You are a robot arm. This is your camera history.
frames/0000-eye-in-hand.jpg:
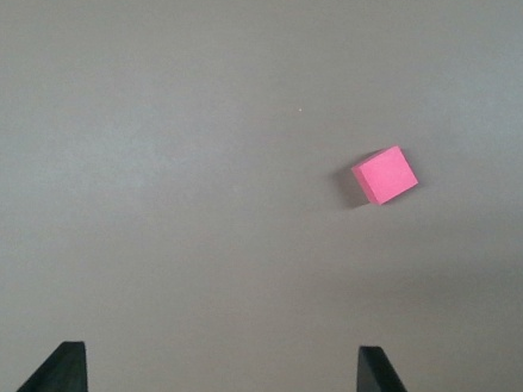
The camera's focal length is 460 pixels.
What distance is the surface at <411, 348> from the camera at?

68.8 centimetres.

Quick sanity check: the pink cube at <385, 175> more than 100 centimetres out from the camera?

No.

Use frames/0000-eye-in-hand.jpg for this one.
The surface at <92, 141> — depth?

68.8 centimetres.

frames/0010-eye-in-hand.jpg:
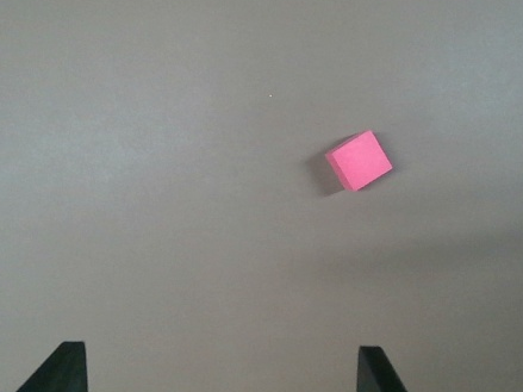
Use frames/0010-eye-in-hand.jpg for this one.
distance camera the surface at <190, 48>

65.0 centimetres.

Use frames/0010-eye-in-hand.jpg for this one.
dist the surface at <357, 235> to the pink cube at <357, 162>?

12.1 centimetres.

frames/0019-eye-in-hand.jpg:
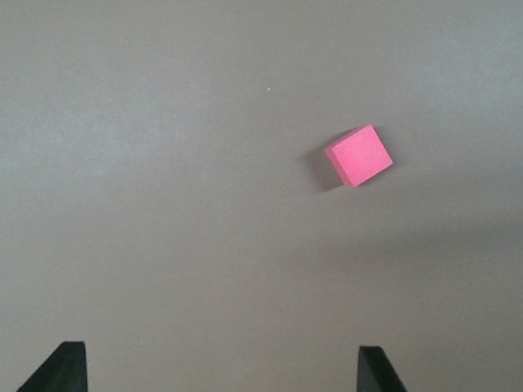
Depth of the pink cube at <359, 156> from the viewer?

59.3 centimetres.

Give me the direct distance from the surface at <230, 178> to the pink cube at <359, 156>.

18.0 centimetres.

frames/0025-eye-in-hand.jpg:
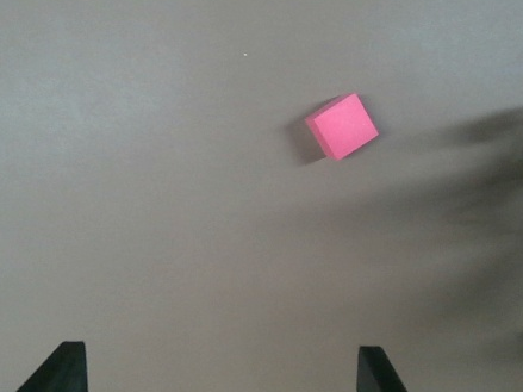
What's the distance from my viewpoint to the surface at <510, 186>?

64.7 centimetres.

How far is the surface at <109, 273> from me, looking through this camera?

62.6 centimetres.

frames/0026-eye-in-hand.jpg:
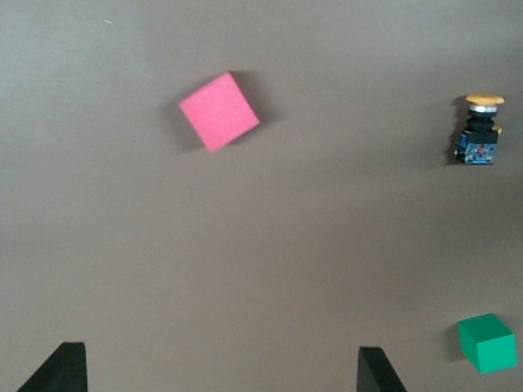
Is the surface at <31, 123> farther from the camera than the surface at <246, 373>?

No.

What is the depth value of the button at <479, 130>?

52.3 centimetres.

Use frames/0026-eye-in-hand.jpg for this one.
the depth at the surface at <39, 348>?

59.4 centimetres.

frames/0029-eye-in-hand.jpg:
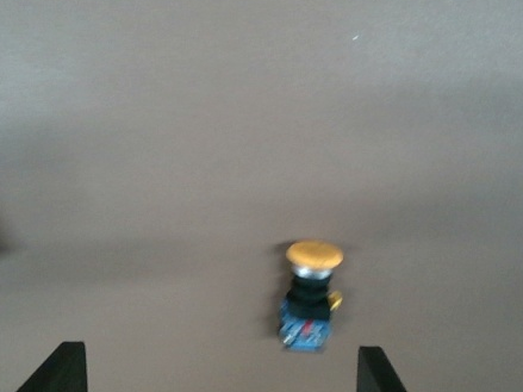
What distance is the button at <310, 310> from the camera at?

33.3 centimetres.

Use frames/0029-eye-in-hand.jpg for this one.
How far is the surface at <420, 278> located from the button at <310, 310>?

9.6 centimetres.

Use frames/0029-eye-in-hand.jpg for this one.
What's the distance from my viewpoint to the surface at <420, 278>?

36.4 centimetres.

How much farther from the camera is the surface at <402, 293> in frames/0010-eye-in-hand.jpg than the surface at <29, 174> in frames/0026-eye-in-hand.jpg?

15.1 centimetres.

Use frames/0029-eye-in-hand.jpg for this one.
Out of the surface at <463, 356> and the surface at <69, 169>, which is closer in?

The surface at <69, 169>.

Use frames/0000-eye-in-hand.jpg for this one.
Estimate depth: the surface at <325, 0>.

67.5 centimetres.

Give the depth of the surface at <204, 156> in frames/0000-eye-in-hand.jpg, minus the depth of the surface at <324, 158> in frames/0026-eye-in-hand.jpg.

13.7 centimetres.

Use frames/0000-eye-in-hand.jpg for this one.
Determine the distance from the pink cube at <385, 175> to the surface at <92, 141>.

42.9 centimetres.

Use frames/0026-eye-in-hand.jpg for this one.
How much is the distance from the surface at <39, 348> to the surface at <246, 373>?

27.6 centimetres.

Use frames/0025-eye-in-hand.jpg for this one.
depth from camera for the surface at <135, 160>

60.2 centimetres.

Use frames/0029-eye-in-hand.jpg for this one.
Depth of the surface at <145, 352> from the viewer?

36.7 centimetres.

